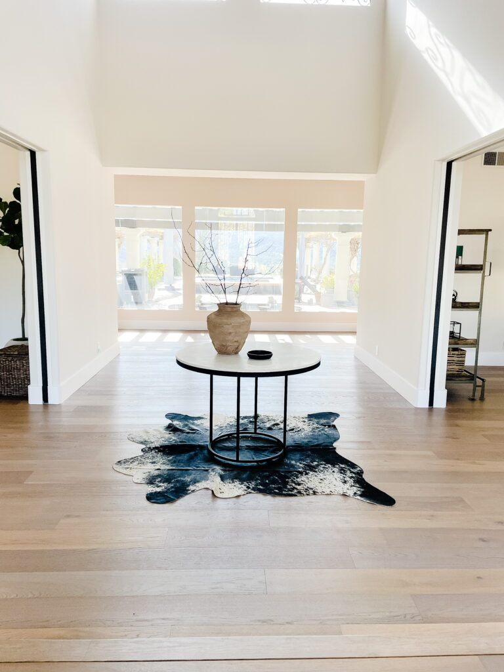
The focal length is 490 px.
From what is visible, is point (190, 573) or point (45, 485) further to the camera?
point (45, 485)

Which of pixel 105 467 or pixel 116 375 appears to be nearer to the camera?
pixel 105 467

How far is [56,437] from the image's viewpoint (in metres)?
3.69

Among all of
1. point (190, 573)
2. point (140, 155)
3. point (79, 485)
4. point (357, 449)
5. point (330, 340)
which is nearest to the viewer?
point (190, 573)

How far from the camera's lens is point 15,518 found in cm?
257

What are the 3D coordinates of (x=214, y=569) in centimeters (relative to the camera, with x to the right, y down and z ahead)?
(-17, 104, 218)

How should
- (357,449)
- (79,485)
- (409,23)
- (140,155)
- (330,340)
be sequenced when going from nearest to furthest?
(79,485) < (357,449) < (409,23) < (140,155) < (330,340)

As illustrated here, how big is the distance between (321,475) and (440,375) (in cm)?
202

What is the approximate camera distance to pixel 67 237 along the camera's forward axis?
15.1 feet

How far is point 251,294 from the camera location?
29.7ft

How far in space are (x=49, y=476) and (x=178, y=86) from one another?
14.2 feet

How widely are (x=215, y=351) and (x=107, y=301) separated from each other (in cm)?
316

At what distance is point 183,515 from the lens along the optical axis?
2623mm

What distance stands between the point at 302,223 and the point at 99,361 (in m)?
4.70

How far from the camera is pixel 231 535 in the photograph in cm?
244

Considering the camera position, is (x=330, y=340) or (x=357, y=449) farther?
(x=330, y=340)

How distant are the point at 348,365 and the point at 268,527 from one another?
3892 mm

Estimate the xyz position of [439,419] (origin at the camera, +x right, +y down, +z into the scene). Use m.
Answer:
(1.62, 0.72, 4.23)

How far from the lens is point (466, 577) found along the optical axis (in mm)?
2162

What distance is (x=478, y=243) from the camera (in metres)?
5.80

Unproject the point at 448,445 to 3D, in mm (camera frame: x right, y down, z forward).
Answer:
(1465, 819, 3656)

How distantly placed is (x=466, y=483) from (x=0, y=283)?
16.2 feet

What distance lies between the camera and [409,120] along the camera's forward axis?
4.75m
